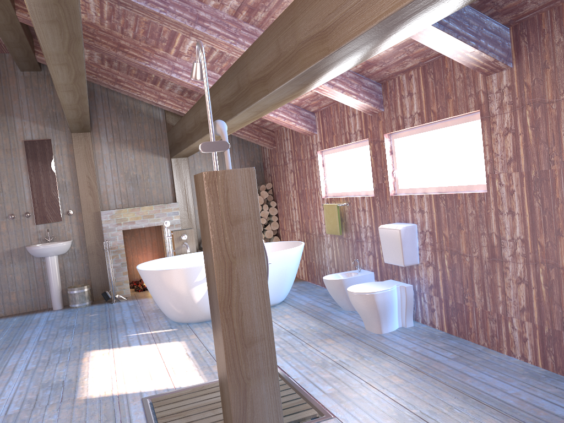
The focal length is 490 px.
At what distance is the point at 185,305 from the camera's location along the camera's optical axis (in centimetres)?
512

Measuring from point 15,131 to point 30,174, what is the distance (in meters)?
0.63

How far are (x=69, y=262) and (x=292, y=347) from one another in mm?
4377

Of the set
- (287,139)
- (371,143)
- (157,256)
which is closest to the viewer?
(371,143)

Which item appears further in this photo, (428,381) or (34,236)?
(34,236)

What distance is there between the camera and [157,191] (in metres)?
7.55

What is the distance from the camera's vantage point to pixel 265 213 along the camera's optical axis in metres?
7.66

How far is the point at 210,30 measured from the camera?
4000 millimetres

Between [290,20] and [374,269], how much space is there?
119 inches

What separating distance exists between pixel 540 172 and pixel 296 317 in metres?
2.85

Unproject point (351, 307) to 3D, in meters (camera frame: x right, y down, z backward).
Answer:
(0.71, 0.98, -5.03)

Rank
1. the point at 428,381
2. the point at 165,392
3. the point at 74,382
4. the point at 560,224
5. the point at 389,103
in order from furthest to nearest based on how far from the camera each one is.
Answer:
the point at 389,103 > the point at 74,382 > the point at 165,392 > the point at 428,381 > the point at 560,224

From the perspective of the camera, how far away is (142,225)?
23.8 feet

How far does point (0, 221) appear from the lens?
679 cm

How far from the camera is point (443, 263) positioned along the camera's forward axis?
13.2ft

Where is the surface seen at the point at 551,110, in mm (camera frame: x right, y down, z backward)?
(1593, -595, -2892)

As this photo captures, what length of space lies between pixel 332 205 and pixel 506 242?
249 cm

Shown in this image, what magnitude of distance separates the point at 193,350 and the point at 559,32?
12.0 feet

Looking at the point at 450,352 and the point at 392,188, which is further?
the point at 392,188

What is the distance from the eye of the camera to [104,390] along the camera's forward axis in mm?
3651

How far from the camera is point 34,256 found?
22.1 feet

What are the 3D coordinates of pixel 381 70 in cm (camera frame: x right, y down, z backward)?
(87, -123, -425)

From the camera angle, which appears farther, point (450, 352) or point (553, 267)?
point (450, 352)
